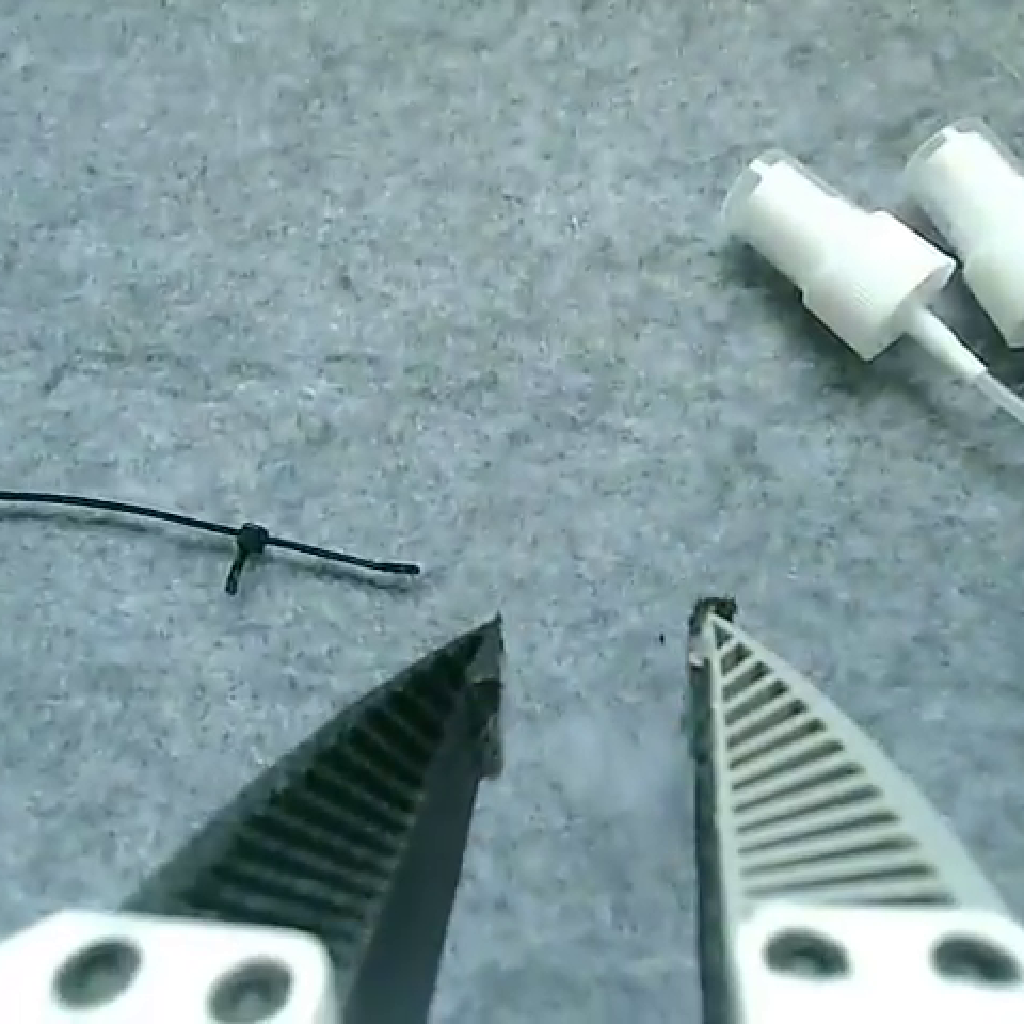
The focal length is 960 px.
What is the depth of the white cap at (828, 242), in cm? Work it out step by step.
True size ~ 4.4 cm
Endpoints: (743, 171), (913, 313)
Apparent size = sqrt((913 - 743)**2 + (313 - 171)**2) = 222 px
Distance from the camera = focal length * true size / apparent size = 960 * 4.4 / 222 = 19.0 cm
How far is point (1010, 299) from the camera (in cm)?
17.4
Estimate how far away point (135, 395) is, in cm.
20.6
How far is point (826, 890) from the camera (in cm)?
8.5
